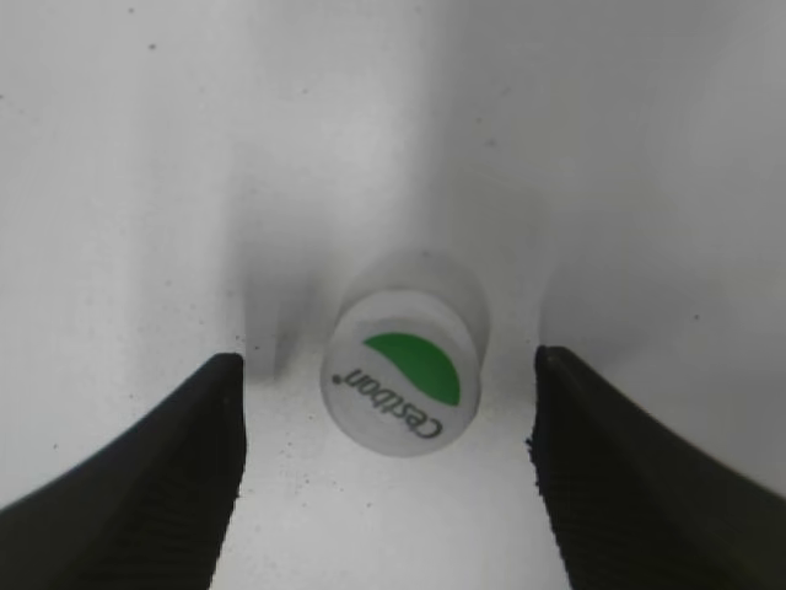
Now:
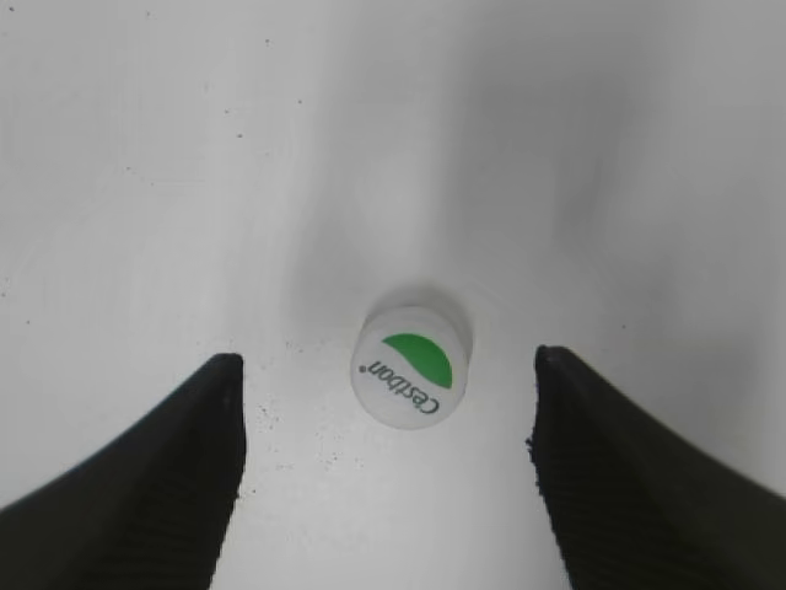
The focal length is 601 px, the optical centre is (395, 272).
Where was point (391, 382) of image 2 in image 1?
[376, 397]
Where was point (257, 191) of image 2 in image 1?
[181, 129]
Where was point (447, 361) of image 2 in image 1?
[453, 370]
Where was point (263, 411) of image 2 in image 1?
hidden
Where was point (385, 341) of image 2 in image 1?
[367, 342]
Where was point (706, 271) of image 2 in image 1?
out of view
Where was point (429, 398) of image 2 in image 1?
[428, 419]
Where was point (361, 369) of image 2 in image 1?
[335, 379]
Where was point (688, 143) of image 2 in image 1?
out of view
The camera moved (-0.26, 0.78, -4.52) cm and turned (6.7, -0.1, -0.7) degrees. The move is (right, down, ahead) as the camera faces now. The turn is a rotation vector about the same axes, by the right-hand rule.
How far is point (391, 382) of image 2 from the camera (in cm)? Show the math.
Same point in image 1: (376, 397)
Lens distortion: small
Without the rotation = (376, 397) rotated by (-6.7, 0.1, 0.7) degrees = (374, 472)
Parallax in y = 472 − 382 = 90 px
Pixels from centre = 472 − 272 = 200 px
Depth = (focal length × move down − pixels from centre × move ahead) ÷ parallax = (601 × 0.78 − 200 × (-4.52)) ÷ 90 = (468.78 − (-904)) ÷ 90 = 1372.78 ÷ 90 = 15.3 cm
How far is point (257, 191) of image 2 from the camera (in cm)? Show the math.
Same point in image 1: (181, 129)
Lens distortion: small
Without the rotation = (181, 129) rotated by (-6.7, 0.1, 0.7) degrees = (188, 199)
Parallax in x = 188 − 257 = -69 px
Pixels from centre = 188 − 395 = -207 px
Depth = (focal length × move right − pixels from centre × move ahead) ÷ parallax = (601 × (-0.26) − (-207) × (-4.52)) ÷ (-69) = (-156.26 − 935.64) ÷ (-69) = -1091.9 ÷ (-69) = 15.8 cm
